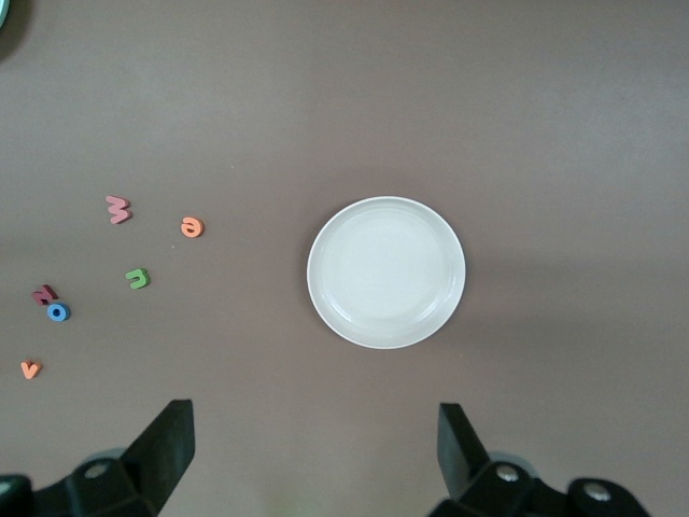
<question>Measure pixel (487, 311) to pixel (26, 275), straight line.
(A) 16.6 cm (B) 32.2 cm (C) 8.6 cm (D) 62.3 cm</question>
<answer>D</answer>
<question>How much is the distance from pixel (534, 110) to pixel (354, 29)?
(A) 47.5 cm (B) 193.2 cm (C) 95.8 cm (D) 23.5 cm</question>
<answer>D</answer>
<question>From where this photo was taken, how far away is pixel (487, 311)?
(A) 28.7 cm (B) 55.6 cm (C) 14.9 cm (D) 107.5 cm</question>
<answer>B</answer>
